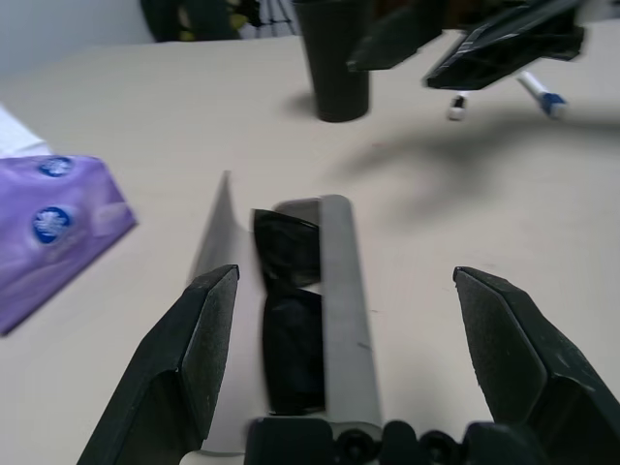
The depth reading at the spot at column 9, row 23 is 122.8 centimeters.
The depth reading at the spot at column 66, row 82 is 74.0 centimeters.
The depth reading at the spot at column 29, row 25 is 127.8 centimeters.
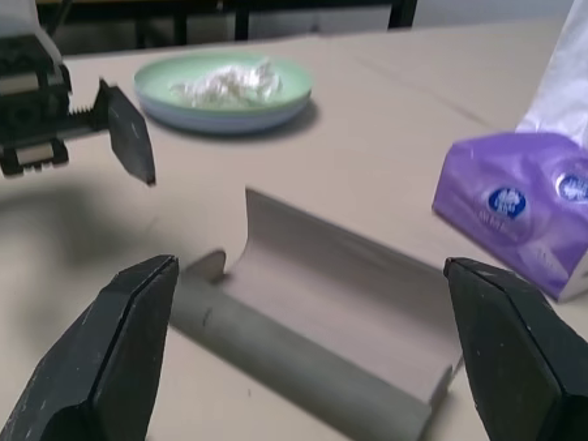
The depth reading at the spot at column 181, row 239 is 34.9 centimeters.
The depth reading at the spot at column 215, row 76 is 48.9 centimeters.
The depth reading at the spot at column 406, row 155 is 49.9 centimeters.
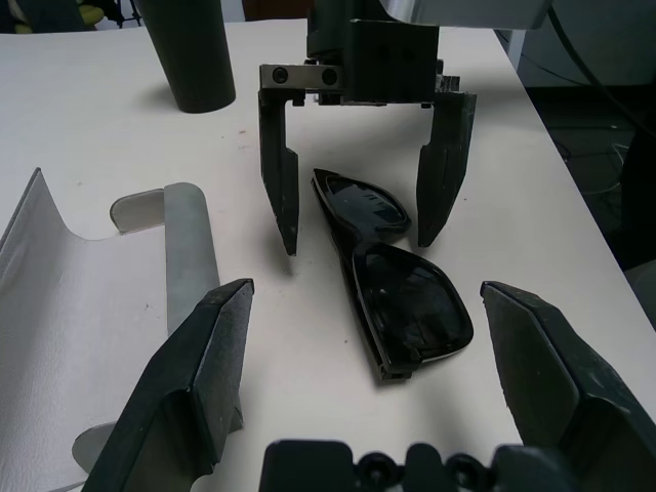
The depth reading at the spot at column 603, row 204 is 130.9 centimeters.
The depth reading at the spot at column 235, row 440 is 14.9 centimeters.
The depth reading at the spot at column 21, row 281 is 18.0 centimeters.
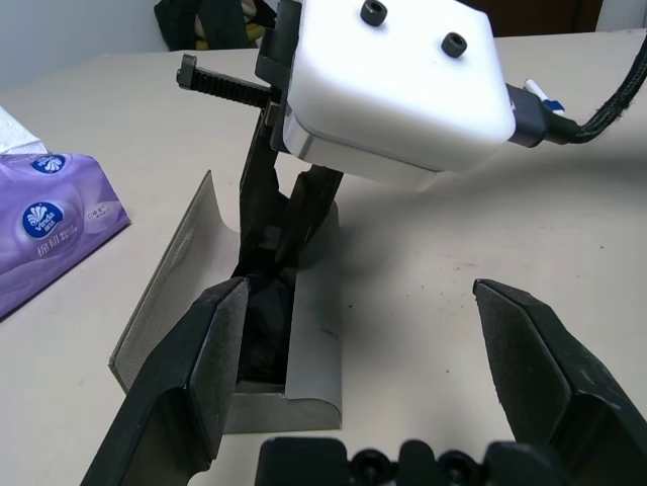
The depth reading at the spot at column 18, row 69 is 127.6 centimeters.
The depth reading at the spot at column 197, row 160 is 40.7 centimeters.
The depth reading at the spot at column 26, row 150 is 28.9 centimeters.
